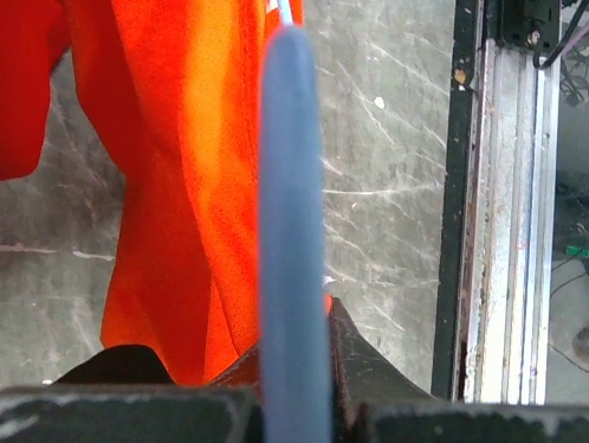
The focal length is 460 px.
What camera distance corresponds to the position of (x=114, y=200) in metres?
0.390

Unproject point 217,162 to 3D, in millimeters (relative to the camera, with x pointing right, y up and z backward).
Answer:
(-26, 19, -158)

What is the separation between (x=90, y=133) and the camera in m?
0.393

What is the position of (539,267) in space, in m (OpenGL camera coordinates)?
(0.248, -0.046, -0.450)

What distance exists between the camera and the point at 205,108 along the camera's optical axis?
0.160 m

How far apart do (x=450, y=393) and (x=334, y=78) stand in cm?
31.7

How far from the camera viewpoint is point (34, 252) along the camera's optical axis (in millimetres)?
373

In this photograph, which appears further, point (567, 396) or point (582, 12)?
point (582, 12)

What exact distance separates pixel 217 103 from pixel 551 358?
0.449 metres

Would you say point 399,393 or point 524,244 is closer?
point 399,393

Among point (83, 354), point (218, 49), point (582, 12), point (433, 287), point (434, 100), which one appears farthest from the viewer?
point (582, 12)

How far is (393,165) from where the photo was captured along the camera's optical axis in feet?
1.434

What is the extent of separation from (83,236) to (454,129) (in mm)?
362

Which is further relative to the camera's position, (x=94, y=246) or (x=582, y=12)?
(x=582, y=12)

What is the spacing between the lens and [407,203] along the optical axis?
43.4cm

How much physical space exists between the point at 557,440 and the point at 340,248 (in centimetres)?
38.7

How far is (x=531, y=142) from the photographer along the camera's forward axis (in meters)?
0.469

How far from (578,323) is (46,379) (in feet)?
1.659

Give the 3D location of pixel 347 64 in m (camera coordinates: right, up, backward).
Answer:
(0.050, 0.147, -0.443)

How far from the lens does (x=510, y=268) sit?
447 mm

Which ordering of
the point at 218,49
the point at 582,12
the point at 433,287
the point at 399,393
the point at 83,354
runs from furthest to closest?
the point at 582,12, the point at 433,287, the point at 83,354, the point at 218,49, the point at 399,393

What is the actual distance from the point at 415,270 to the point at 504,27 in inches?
10.54

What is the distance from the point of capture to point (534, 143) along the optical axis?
468 mm
